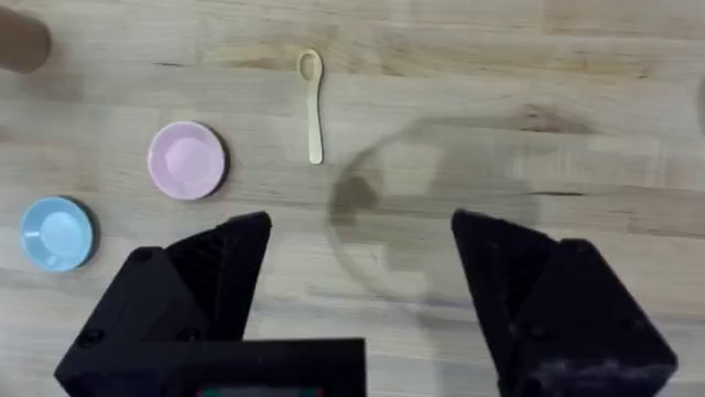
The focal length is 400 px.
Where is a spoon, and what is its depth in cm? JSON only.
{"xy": [312, 105], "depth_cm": 39.6}
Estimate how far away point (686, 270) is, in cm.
38.7
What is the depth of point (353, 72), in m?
0.394
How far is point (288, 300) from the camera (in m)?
0.417
